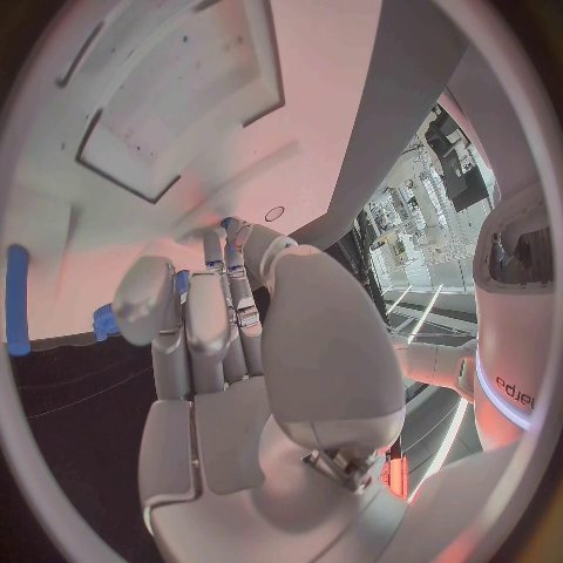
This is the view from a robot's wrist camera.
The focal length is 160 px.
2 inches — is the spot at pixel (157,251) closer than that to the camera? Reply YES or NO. NO.
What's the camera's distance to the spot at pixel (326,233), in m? Approximately 0.404 metres.
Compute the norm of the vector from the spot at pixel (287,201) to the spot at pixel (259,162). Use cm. Approximately 7.0 centimetres.
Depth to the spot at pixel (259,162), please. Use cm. Approximately 9.3 centimetres.
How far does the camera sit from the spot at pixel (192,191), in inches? Approximately 3.4 inches.
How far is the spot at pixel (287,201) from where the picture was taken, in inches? Approximately 6.3 inches.
